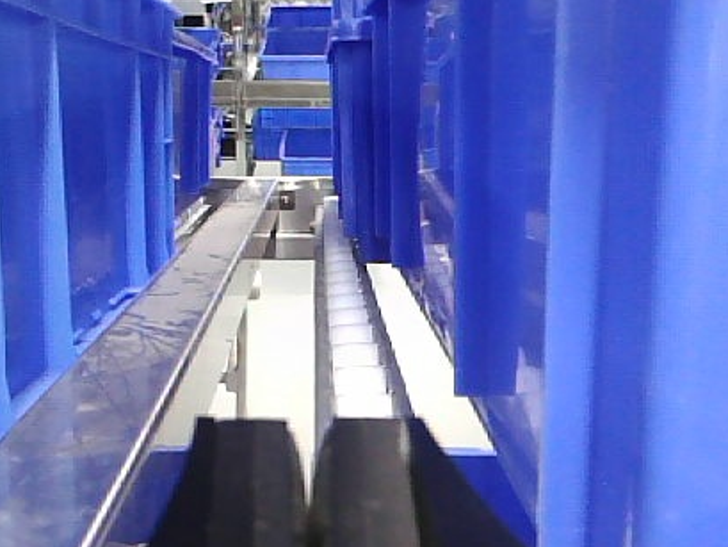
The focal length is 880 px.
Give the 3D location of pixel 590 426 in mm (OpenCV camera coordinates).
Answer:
(48, 32, 192)

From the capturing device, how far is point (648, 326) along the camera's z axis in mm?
164

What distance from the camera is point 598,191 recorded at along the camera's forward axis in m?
0.177

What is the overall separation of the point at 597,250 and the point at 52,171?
19.7cm

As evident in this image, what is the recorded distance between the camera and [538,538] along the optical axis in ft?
0.647

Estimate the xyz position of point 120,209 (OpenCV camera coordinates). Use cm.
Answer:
(-11.8, -3.1, 42.1)

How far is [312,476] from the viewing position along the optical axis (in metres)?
0.096

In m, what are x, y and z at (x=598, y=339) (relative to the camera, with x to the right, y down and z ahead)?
(0.048, 0.013, 0.185)

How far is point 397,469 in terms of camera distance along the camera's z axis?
0.097 metres

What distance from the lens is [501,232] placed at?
0.898 feet

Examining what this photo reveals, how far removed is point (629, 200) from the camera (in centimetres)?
16.8

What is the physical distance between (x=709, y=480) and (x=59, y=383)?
0.194 metres

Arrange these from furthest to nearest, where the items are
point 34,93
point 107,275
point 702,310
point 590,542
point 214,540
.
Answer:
point 107,275
point 34,93
point 590,542
point 702,310
point 214,540

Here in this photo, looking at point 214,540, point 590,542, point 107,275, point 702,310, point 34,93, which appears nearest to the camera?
point 214,540

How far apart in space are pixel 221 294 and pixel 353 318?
0.083 meters

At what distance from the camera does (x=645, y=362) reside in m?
0.168

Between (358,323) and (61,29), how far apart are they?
0.698 ft

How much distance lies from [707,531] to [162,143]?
39.0 centimetres

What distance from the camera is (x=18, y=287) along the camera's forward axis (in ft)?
0.911

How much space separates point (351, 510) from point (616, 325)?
0.102 m

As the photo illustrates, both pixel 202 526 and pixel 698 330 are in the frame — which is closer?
pixel 202 526

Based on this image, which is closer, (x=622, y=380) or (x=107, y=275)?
(x=622, y=380)

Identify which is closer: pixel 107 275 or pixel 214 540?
pixel 214 540
